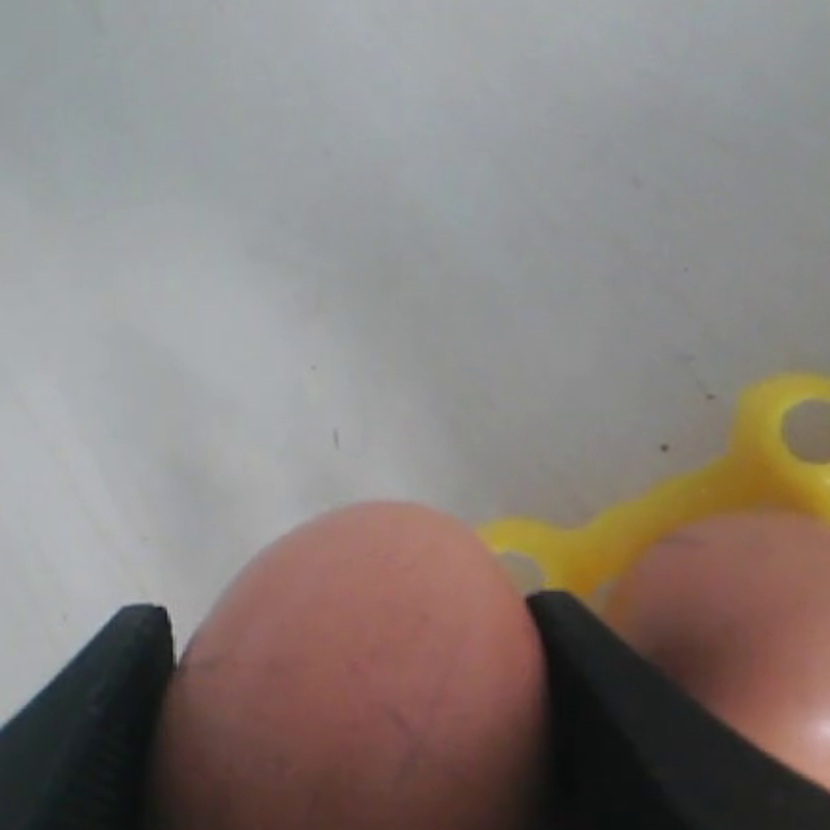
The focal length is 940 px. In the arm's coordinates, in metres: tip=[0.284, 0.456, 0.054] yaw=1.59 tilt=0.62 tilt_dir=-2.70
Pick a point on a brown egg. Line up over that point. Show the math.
Brown egg: at (354, 734)
Spot straight below the gripper: (344, 669)
Gap right in the picture ≈ 0.009 m
Gap up in the picture ≈ -0.003 m
Picture right, in the arm's axes = (cos(yaw), sin(yaw)) = (cos(1.59), sin(1.59)) = (-0.019, 1.000)
Picture up, in the arm's axes = (-sin(yaw), cos(yaw)) = (-1.000, -0.019)
Move = gap right · picture right + gap up · picture up = 0.009 · (-0.019, 1.000) + (-0.003) · (-1.000, -0.019) = (0.003, 0.009) m
Goal = tip + move = (0.284, 0.456) + (0.003, 0.009) = (0.287, 0.465) m
Distance to move = √(0.003² + 0.009²) = 0.009 m
Lined up already (within 0.02 m)? 0.009 < 0.02, so yes
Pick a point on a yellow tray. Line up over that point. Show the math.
Yellow tray: at (815, 487)
Spot straight below the gripper: (344, 669)
Gap right in the picture ≈ 0.060 m
Gap up in the picture ≈ 0.025 m
Picture right, in the arm's axes = (cos(yaw), sin(yaw)) = (cos(1.59), sin(1.59)) = (-0.019, 1.000)
Picture up, in the arm's axes = (-sin(yaw), cos(yaw)) = (-1.000, -0.019)
Move = gap right · picture right + gap up · picture up = 0.060 · (-0.019, 1.000) + 0.025 · (-1.000, -0.019) = (-0.026, 0.060) m
Goal = tip + move = (0.284, 0.456) + (-0.026, 0.060) = (0.258, 0.516) m
Distance to move = √((-0.026)² + 0.060²) = 0.065 m
Lined up already (within 0.02 m)? 0.065 ≥ 0.02, so no
